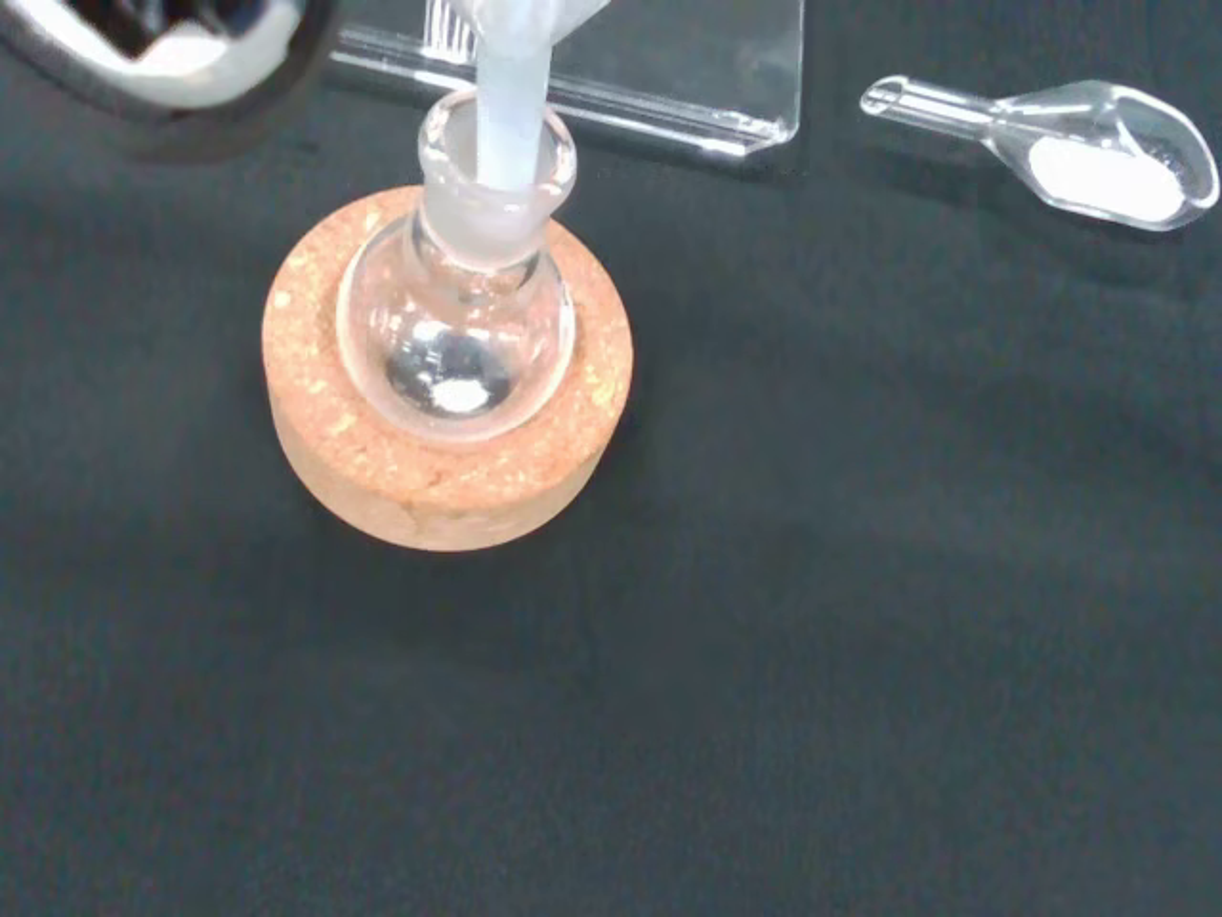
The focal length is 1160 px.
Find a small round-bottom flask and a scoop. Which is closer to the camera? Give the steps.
Small round-bottom flask: at (455, 306), depth ~ 22.5 cm
Scoop: at (1104, 151), depth ~ 33.9 cm
Depths: 22.5 < 33.9
Closer to the camera: small round-bottom flask
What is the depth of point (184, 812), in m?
0.228
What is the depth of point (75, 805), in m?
0.225
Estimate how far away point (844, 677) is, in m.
0.269
